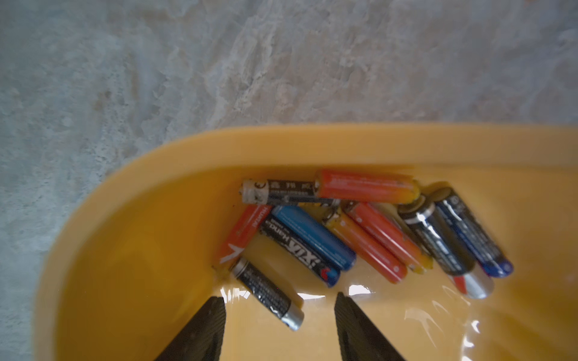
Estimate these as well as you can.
the black battery observed depth (inches): 4
